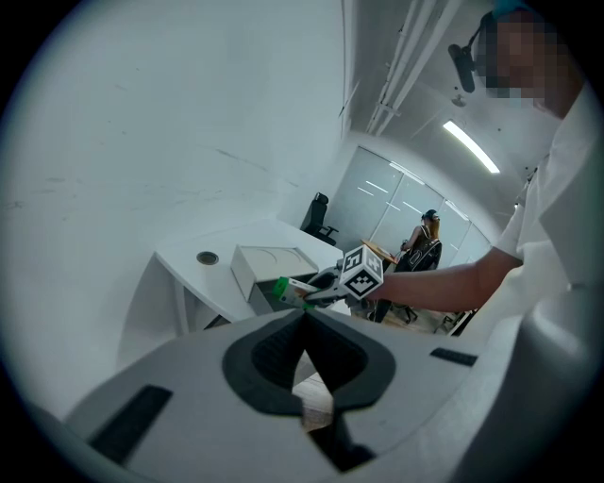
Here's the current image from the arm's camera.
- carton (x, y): (288, 290)
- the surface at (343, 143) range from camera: 8 feet
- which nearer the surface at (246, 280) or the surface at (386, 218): the surface at (246, 280)
